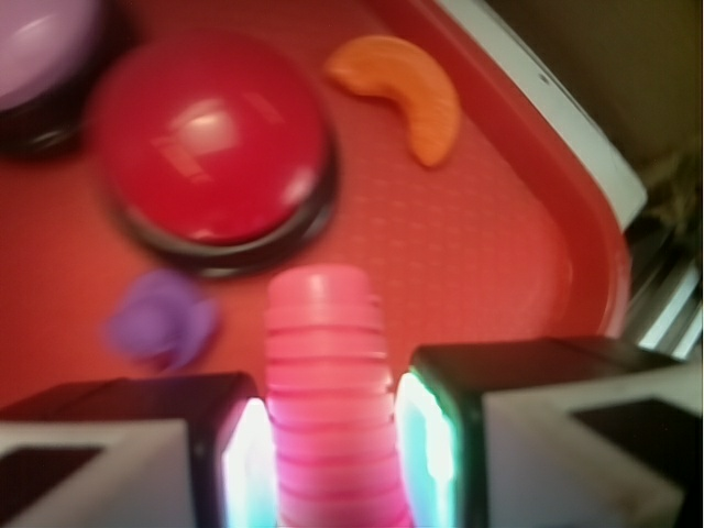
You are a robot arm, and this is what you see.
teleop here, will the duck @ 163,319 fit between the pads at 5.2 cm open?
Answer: yep
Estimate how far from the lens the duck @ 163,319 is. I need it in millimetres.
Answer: roughly 112 mm
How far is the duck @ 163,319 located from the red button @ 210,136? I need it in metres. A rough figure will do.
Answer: roughly 0.06 m
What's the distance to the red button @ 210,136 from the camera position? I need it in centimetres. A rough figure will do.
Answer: roughly 11 cm
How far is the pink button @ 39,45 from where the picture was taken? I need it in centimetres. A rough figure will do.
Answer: roughly 11 cm
